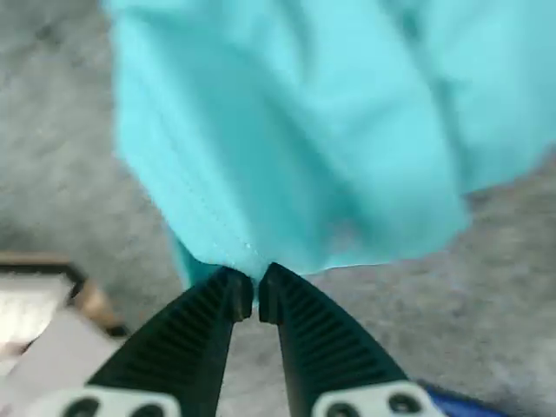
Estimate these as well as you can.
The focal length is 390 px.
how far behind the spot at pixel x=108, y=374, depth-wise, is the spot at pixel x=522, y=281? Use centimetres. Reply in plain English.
The extra depth of the spot at pixel x=522, y=281 over the spot at pixel x=108, y=374 is 13.0 centimetres.

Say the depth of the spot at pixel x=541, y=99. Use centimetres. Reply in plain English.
Along the camera's viewing axis, the spot at pixel x=541, y=99 is 15.6 centimetres out.

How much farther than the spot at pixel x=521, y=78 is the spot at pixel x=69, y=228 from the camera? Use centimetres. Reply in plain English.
The spot at pixel x=69, y=228 sits deeper in the scene than the spot at pixel x=521, y=78, by 6.2 centimetres.

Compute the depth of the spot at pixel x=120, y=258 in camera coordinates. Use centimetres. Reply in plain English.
The camera is separated from the spot at pixel x=120, y=258 by 22.1 centimetres.

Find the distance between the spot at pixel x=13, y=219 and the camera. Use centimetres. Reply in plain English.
As far as I can tell, the spot at pixel x=13, y=219 is 21.4 centimetres from the camera.

